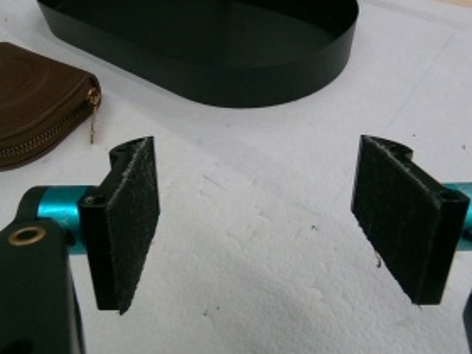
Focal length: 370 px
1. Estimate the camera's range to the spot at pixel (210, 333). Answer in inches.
It's about 6 inches away.
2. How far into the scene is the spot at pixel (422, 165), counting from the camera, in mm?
About 194 millimeters.
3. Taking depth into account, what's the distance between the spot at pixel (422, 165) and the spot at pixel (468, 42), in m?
Approximately 0.14 meters.
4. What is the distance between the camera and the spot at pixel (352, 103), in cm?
23 centimeters, roughly.
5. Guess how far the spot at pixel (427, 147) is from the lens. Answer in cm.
Its depth is about 20 centimeters.
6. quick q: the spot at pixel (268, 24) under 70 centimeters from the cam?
Yes
